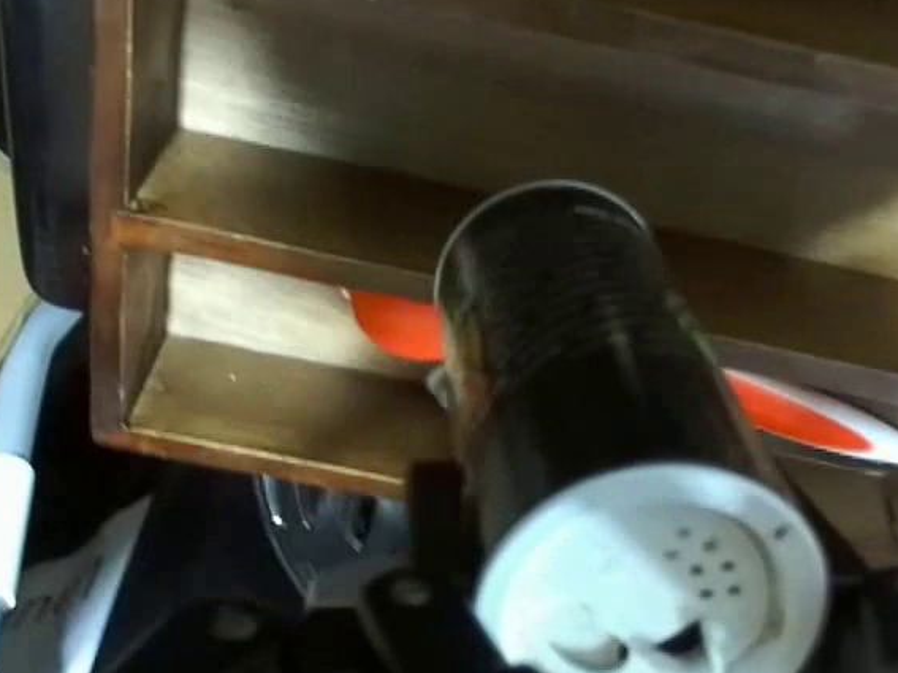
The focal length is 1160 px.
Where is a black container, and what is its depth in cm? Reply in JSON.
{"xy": [583, 379], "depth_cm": 15.6}
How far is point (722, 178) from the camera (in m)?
0.312
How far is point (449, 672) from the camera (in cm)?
10.4
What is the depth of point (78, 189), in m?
0.346
